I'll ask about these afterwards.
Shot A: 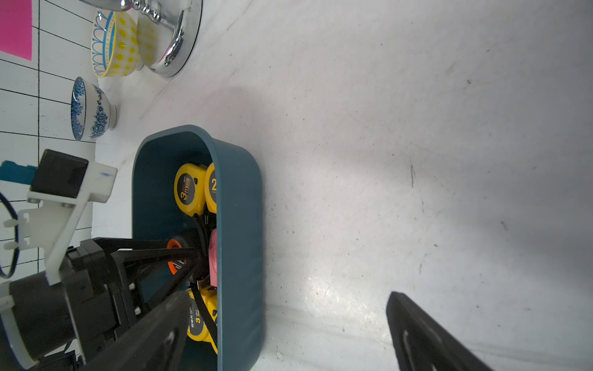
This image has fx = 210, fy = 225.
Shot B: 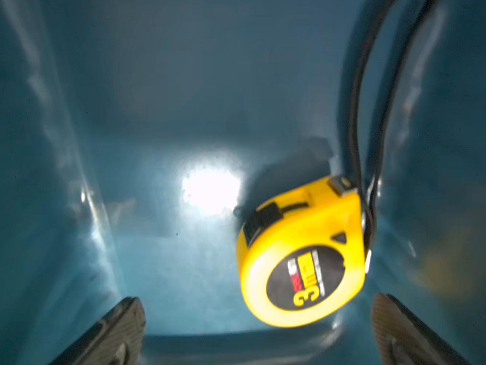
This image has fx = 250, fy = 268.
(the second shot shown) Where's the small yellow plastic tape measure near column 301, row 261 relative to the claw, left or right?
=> Pretty sure it's right.
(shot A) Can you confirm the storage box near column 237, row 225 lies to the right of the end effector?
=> nope
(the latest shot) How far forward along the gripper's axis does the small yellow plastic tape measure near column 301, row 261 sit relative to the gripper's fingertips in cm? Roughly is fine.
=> About 1 centimetre, forward only.
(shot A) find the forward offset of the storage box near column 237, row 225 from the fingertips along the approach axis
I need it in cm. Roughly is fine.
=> 8 centimetres forward.
